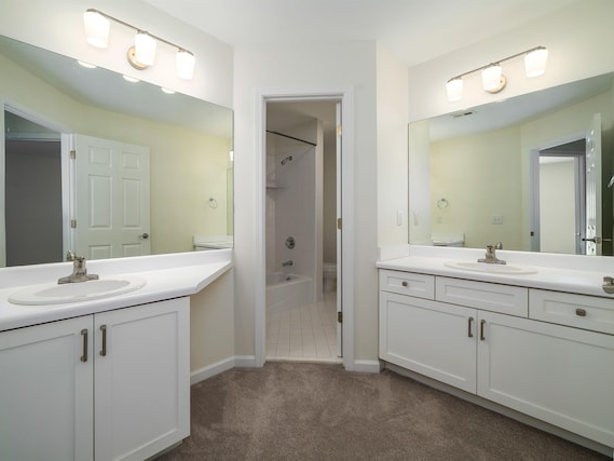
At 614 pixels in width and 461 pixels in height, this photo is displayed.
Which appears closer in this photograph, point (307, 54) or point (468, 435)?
point (468, 435)

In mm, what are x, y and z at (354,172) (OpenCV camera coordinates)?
(334, -416, 2105)

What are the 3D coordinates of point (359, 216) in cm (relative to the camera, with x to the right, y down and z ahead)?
(38, -10, 212)

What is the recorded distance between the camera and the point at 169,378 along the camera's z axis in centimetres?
127

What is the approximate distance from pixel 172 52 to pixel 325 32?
102 centimetres

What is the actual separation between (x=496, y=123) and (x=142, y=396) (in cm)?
263

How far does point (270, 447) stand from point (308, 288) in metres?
2.54

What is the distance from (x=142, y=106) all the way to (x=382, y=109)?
1.62m

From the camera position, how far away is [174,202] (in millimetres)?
1923

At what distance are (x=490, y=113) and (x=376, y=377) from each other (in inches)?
78.7

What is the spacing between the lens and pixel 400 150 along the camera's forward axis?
2.34 meters

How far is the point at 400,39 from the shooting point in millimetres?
2089

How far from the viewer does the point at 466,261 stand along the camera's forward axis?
214 centimetres

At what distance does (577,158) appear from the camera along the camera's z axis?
1811 millimetres

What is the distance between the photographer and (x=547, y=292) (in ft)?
4.83

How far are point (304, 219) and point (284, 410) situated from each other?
2.79 metres

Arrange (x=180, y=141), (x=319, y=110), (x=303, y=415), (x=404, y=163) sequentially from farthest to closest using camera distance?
(x=319, y=110) → (x=404, y=163) → (x=180, y=141) → (x=303, y=415)

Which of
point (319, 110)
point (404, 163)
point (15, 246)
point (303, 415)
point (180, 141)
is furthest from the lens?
point (319, 110)

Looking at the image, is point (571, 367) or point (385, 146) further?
point (385, 146)

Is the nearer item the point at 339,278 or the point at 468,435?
the point at 468,435

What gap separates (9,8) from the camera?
128 cm

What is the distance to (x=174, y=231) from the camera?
6.26 feet

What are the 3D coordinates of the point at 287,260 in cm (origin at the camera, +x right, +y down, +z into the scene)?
(-30, 45, 433)
